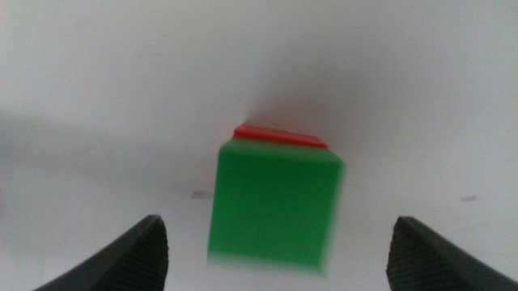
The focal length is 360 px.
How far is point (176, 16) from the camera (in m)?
0.231
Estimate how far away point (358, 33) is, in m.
0.229
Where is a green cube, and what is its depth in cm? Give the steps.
Position in the image: (278, 178)
Opposite edges: (214, 195), (332, 210)
Size in the image = √((332 - 214)² + (210 - 195)²) = 119 px
Actual size ≈ 4.6 cm
Depth = focal length · actual size / size in the image = 360 · 4.6 / 119 = 13.9 cm
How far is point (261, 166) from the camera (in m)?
0.137
